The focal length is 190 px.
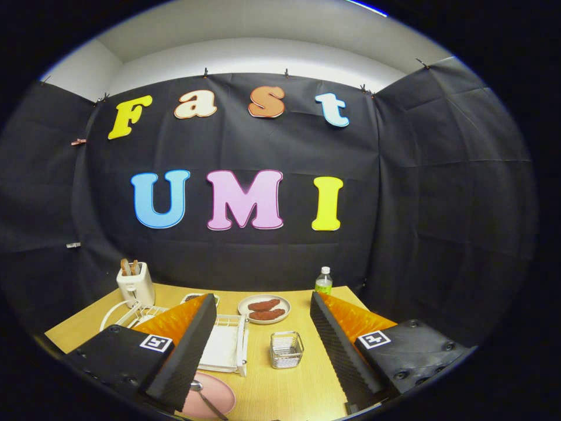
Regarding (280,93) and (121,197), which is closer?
(121,197)

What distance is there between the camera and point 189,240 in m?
0.83

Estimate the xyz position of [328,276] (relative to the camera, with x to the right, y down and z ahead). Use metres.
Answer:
(0.174, 0.268, 0.631)

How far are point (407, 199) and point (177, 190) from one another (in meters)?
1.19

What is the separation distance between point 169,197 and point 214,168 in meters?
0.27

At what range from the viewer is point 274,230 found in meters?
0.91

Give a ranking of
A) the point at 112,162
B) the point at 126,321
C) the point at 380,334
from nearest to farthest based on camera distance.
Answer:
1. the point at 380,334
2. the point at 126,321
3. the point at 112,162

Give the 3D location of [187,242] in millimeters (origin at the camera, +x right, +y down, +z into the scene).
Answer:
(-441, 173, 828)

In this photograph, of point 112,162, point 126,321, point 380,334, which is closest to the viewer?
point 380,334

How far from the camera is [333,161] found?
3.206 feet

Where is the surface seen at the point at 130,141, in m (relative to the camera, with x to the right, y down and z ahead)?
(-0.816, -0.455, 0.749)

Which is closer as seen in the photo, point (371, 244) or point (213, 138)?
point (213, 138)

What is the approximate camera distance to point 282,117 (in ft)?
3.02

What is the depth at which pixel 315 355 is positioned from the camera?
377 millimetres

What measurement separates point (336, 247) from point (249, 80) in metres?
1.21

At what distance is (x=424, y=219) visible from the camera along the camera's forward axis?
0.78 m

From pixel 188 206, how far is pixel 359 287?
1.12 meters

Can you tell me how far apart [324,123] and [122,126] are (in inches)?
47.11

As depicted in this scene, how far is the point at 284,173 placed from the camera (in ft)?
3.02

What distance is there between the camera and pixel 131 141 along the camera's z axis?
0.75 meters

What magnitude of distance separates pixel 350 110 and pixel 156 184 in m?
1.23

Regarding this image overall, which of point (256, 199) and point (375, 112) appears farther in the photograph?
point (375, 112)

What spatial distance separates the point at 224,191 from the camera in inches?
33.48
